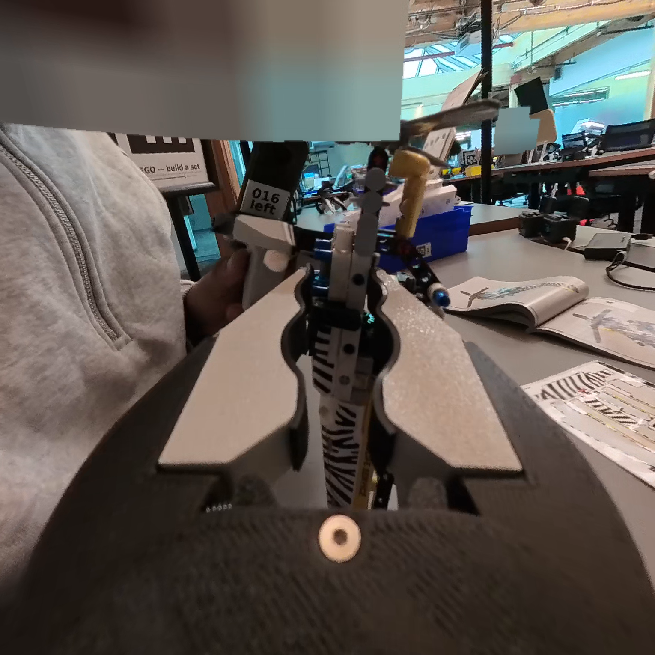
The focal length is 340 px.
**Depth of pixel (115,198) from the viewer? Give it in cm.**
24.9 cm

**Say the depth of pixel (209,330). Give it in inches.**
12.5 in

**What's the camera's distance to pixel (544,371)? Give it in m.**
0.330 m

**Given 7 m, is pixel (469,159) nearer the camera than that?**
yes

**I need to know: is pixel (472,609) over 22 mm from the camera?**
yes

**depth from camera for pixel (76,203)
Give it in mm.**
208 mm

